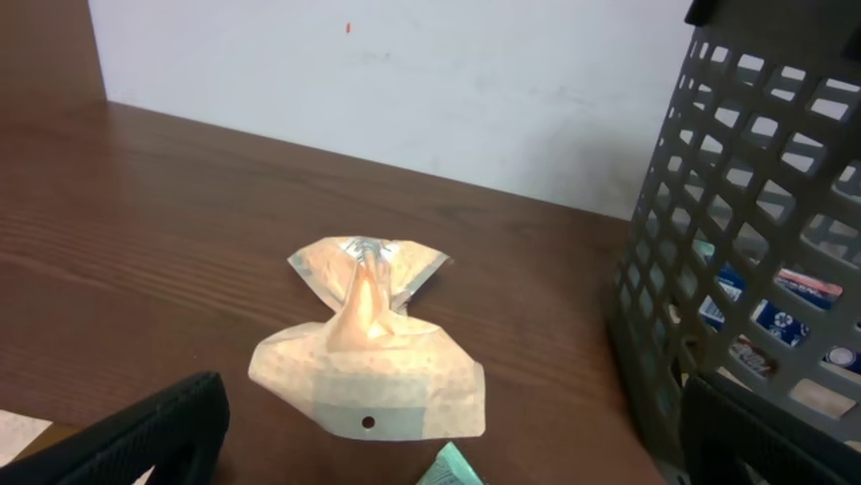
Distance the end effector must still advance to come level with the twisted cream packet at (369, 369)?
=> 12.8 centimeters
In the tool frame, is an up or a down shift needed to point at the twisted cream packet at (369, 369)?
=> down
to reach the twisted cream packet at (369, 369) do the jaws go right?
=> no
